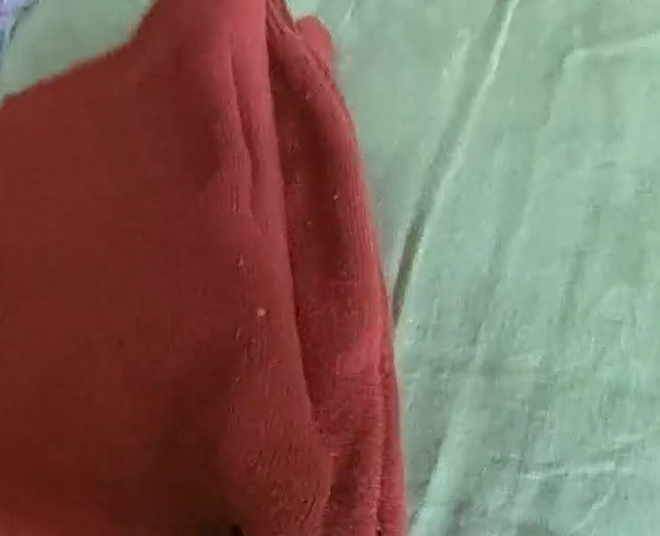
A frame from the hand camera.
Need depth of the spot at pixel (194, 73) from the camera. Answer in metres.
0.186 metres
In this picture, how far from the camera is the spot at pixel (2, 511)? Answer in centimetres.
16.1 centimetres
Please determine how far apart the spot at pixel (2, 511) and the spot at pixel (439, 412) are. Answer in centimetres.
15.0 centimetres
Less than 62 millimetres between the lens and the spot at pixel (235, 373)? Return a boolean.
False
